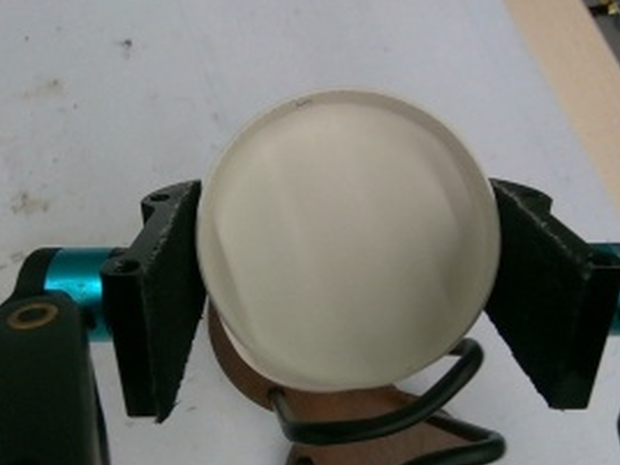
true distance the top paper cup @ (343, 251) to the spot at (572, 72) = 13.0 inches.
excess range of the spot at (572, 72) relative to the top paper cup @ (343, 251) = 10.1 inches.
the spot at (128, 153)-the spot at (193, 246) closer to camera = The spot at (193, 246).
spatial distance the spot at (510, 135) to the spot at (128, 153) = 9.2 inches.
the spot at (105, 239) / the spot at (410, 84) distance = 8.2 inches.
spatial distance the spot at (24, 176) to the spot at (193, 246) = 9.4 inches.
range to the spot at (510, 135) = 12.5 inches.
